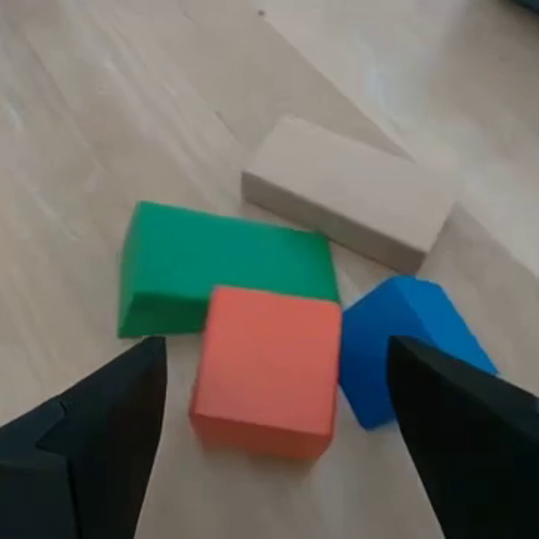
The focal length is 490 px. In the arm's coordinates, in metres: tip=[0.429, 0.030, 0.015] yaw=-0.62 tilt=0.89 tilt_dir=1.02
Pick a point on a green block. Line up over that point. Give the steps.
Green block: at (226, 270)
Where the gripper would land: (275, 353)
Gap right in the picture ≈ -0.011 m
Gap up in the picture ≈ 0.028 m
Picture right, in the arm's axes = (cos(yaw), sin(yaw)) = (cos(-0.62), sin(-0.62)) = (0.814, -0.581)
Picture up, in the arm's axes = (-sin(yaw), cos(yaw)) = (0.581, 0.814)
Move = gap right · picture right + gap up · picture up = -0.011 · (0.814, -0.581) + 0.028 · (0.581, 0.814) = (0.007, 0.029) m
Target = tip + move = (0.429, 0.030) + (0.007, 0.029) = (0.436, 0.059) m
Distance to move = √(0.007² + 0.029²) = 0.030 m
Lined up before the move (within 0.02 m)? 0.030 ≥ 0.02, so no
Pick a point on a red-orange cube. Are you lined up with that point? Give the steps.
Red-orange cube: at (264, 367)
Where the gripper would land: (275, 353)
Gap right in the picture ≈ -0.003 m
Gap up in the picture ≈ -0.005 m
Picture right, in the arm's axes = (cos(yaw), sin(yaw)) = (cos(-0.62), sin(-0.62)) = (0.814, -0.581)
Picture up, in the arm's axes = (-sin(yaw), cos(yaw)) = (0.581, 0.814)
Move = gap right · picture right + gap up · picture up = -0.003 · (0.814, -0.581) + (-0.005) · (0.581, 0.814) = (-0.005, -0.002) m
Target = tip + move = (0.429, 0.030) + (-0.005, -0.002) = (0.424, 0.028) m
Distance to move = √((-0.005)² + (-0.002)²) = 0.005 m
Lined up (within 0.02 m)? 0.005 < 0.02, so yes
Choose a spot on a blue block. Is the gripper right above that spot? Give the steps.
Blue block: at (373, 337)
Where the gripper would land: (275, 353)
Gap right in the picture ≈ 0.025 m
Gap up in the picture ≈ 0.008 m
Picture right, in the arm's axes = (cos(yaw), sin(yaw)) = (cos(-0.62), sin(-0.62)) = (0.814, -0.581)
Picture up, in the arm's axes = (-sin(yaw), cos(yaw)) = (0.581, 0.814)
Move = gap right · picture right + gap up · picture up = 0.025 · (0.814, -0.581) + 0.008 · (0.581, 0.814) = (0.025, -0.008) m
Target = tip + move = (0.429, 0.030) + (0.025, -0.008) = (0.454, 0.022) m
Distance to move = √(0.025² + (-0.008)²) = 0.026 m
Lined up (within 0.02 m)? 0.026 ≥ 0.02, so no
